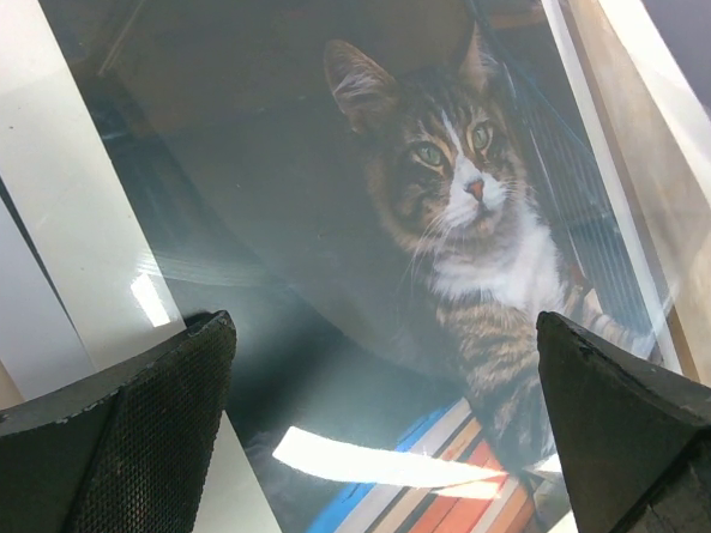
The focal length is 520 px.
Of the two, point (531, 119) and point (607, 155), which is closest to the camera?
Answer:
Point (531, 119).
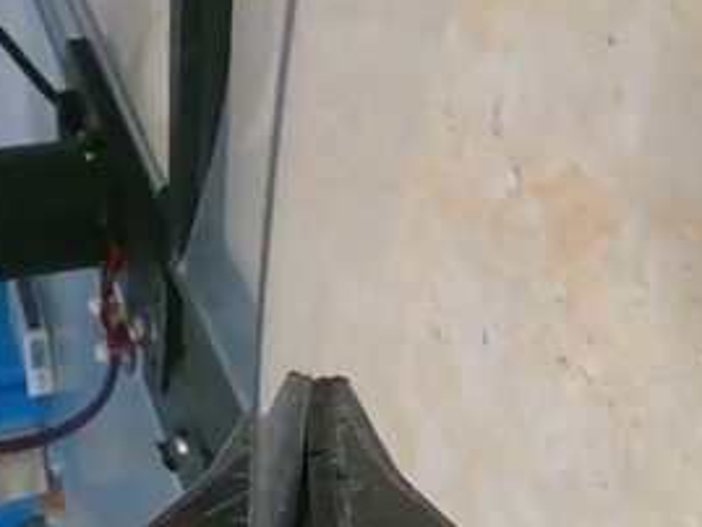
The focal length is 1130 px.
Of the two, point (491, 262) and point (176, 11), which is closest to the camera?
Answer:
Point (491, 262).
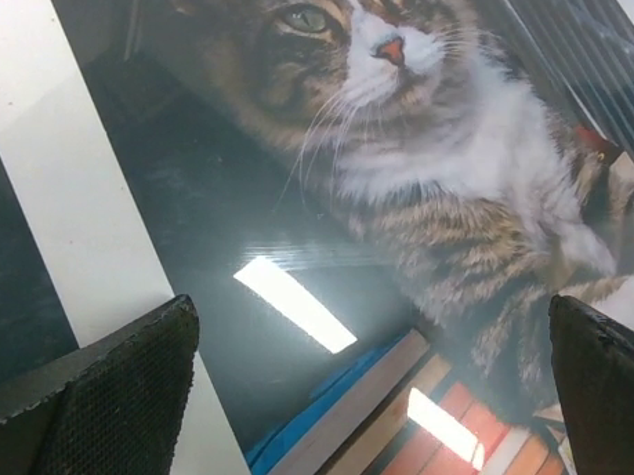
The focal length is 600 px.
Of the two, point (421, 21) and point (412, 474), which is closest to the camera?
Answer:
Point (412, 474).
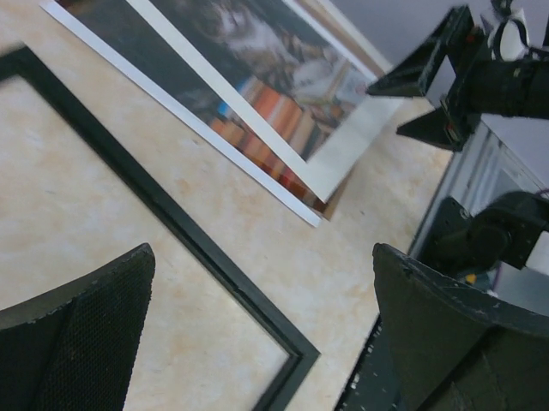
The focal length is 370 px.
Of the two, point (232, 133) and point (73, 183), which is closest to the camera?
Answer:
Point (73, 183).
